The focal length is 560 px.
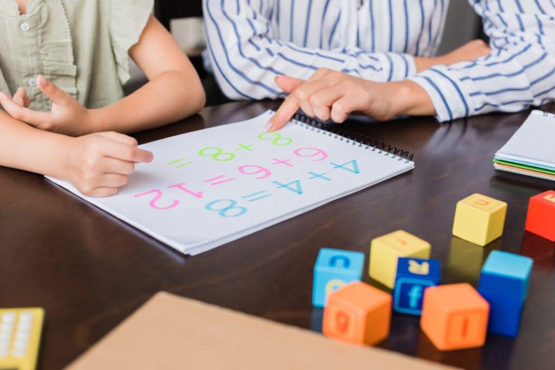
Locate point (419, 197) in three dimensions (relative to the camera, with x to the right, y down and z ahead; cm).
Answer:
(16, 1, 62)

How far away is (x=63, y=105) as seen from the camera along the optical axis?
28.4 inches

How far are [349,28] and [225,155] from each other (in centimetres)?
56

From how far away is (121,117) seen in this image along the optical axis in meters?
0.81

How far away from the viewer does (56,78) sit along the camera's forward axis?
93 cm

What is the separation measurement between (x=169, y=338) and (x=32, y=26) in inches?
27.1

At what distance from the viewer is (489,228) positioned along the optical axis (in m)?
0.51

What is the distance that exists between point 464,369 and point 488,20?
95 cm

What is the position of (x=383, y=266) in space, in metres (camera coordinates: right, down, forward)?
(0.08, 0.06, 0.45)

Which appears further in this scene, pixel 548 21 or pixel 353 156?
pixel 548 21

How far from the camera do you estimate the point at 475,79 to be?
958mm

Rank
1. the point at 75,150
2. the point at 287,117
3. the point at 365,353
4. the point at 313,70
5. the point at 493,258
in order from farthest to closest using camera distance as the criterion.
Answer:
the point at 313,70 → the point at 287,117 → the point at 75,150 → the point at 493,258 → the point at 365,353

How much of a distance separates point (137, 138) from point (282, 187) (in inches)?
11.0

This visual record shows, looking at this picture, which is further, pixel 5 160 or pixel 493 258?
pixel 5 160

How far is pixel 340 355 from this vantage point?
326mm

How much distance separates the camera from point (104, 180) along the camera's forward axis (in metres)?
0.58

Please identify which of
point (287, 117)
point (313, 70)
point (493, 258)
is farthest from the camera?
point (313, 70)

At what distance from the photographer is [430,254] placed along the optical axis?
1.62 feet

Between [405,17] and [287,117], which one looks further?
[405,17]

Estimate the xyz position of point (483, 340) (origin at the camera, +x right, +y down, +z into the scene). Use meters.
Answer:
(0.14, 0.11, 0.38)

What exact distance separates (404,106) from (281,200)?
1.30ft

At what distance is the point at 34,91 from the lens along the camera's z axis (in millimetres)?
907

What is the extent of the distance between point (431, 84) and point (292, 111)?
10.3 inches
